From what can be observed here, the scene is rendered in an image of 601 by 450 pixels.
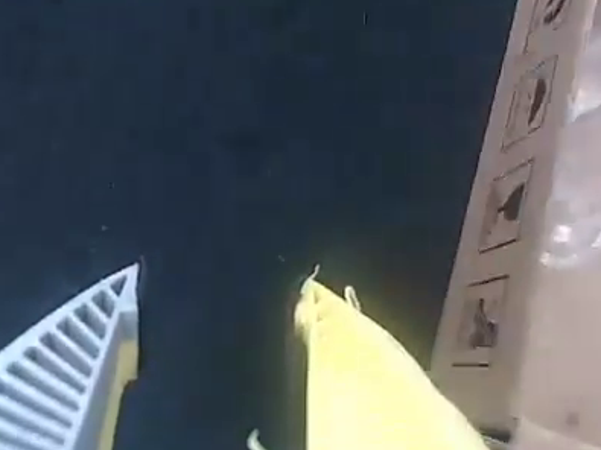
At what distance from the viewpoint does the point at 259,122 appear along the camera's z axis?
0.215m

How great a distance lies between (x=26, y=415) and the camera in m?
0.091

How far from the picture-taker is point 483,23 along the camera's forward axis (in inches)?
9.46

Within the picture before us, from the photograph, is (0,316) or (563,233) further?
(563,233)

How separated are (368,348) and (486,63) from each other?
15.1 centimetres

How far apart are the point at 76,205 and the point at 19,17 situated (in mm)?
65

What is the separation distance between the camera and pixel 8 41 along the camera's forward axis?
0.204 m

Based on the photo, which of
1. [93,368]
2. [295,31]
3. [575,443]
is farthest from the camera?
[295,31]

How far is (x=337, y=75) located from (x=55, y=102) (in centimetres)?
9.0

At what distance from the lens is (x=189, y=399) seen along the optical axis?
0.626 ft

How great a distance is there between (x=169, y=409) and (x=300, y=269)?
54 mm

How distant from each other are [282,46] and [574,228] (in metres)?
0.108

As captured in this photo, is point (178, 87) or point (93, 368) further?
point (178, 87)

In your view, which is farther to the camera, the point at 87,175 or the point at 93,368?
the point at 87,175

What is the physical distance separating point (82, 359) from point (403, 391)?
0.048 metres

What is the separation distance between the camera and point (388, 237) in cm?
21.5

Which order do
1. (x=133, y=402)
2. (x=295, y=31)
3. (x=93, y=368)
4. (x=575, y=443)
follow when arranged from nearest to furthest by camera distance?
1. (x=93, y=368)
2. (x=575, y=443)
3. (x=133, y=402)
4. (x=295, y=31)

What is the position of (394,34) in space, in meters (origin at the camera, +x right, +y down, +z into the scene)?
(0.031, -0.063, 0.232)

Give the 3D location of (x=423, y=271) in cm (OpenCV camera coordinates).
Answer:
(3.7, 1.4, 21.5)

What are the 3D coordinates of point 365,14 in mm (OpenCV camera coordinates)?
(22, -70, 232)

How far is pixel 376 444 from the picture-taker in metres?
0.091

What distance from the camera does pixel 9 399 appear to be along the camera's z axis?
0.093m

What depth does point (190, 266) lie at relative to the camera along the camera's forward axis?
0.653ft
